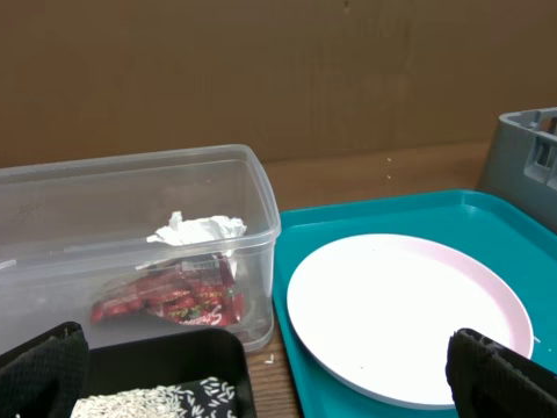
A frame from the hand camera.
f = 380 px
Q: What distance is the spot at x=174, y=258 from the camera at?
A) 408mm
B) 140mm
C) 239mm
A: C)
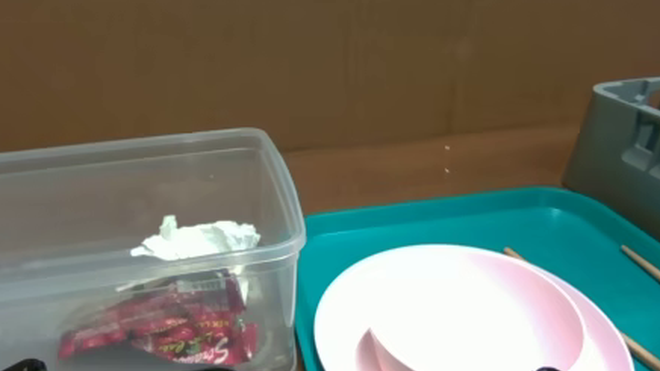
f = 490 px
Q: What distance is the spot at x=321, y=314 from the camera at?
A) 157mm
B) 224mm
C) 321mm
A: C)
